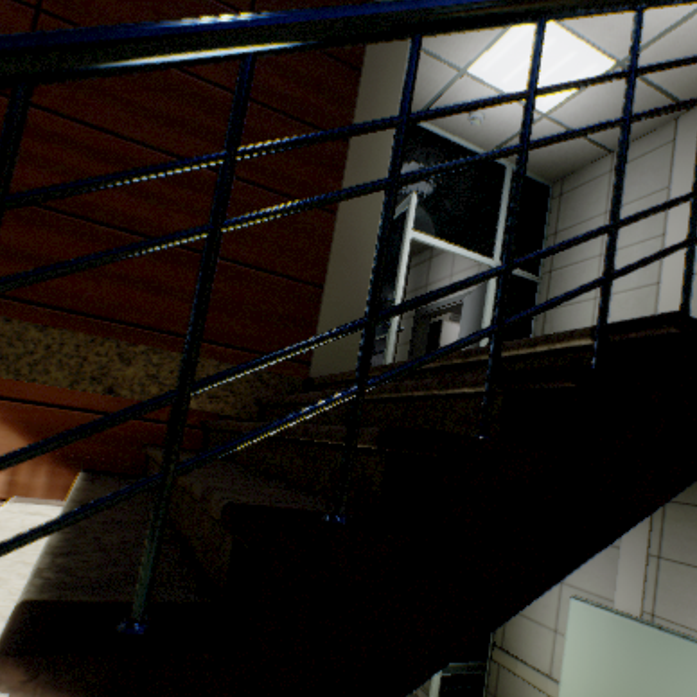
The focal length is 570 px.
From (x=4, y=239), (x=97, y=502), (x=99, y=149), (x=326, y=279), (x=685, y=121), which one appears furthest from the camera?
(x=685, y=121)

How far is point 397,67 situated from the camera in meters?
4.14

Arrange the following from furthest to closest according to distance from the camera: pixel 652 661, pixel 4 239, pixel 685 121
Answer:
pixel 685 121
pixel 652 661
pixel 4 239

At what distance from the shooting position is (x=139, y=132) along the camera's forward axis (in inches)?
138

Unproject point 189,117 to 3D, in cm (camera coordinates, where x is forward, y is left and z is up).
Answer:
(362, 88, 130)

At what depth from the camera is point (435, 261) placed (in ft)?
32.1

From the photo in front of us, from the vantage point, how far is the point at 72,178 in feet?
11.0

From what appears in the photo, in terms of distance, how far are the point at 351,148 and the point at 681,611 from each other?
434 centimetres

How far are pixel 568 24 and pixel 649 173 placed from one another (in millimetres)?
1780

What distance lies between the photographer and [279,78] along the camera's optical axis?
3846mm

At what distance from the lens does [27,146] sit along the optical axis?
3307mm

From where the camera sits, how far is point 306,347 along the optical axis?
0.97m

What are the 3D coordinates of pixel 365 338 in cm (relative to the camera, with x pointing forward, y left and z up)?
(101, -4, 1)

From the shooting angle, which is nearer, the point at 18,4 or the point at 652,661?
the point at 18,4

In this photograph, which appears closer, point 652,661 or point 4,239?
point 4,239

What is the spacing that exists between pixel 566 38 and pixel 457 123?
1.65m

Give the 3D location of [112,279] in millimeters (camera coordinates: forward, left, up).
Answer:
(3366, 1241, 348)

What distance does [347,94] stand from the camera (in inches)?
158

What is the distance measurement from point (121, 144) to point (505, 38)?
343 cm

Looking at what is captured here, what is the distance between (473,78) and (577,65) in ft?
3.24

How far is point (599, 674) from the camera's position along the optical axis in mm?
4528

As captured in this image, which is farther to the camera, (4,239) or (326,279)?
(326,279)

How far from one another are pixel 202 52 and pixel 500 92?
5536 mm
